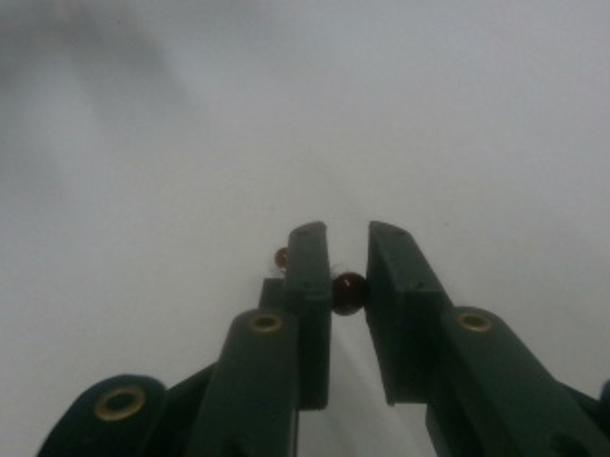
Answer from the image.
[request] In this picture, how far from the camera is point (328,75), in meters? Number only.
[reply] 0.22
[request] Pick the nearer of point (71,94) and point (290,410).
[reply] point (290,410)
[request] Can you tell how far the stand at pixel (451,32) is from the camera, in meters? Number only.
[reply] Not visible.
